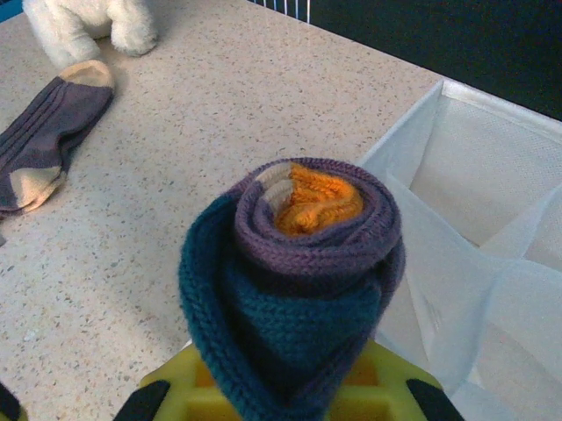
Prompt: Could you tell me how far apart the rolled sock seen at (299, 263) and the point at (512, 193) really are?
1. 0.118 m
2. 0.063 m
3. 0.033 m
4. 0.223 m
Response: 4. 0.223 m

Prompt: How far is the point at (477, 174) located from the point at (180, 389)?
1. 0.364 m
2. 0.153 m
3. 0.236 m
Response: 3. 0.236 m

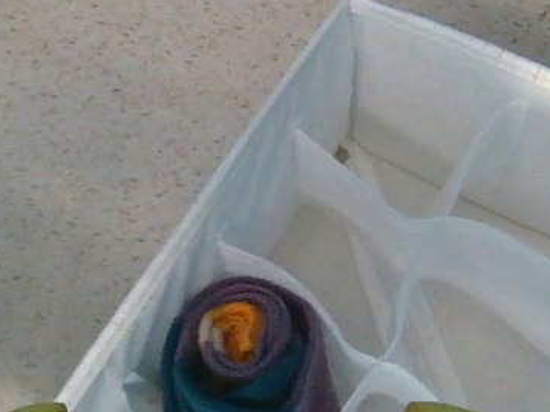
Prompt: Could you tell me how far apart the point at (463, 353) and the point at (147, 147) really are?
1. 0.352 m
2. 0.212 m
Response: 2. 0.212 m

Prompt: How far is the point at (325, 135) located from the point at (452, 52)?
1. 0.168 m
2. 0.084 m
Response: 2. 0.084 m

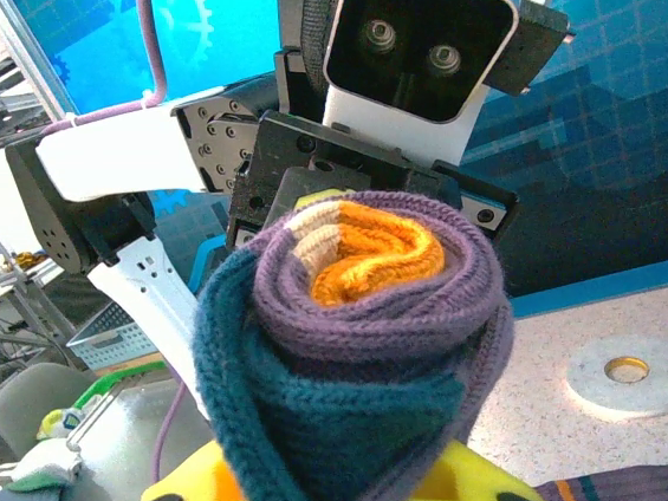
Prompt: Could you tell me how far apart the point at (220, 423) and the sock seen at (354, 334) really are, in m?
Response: 0.021 m.

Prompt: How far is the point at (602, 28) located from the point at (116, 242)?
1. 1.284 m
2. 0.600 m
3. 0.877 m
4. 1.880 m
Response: 2. 0.600 m

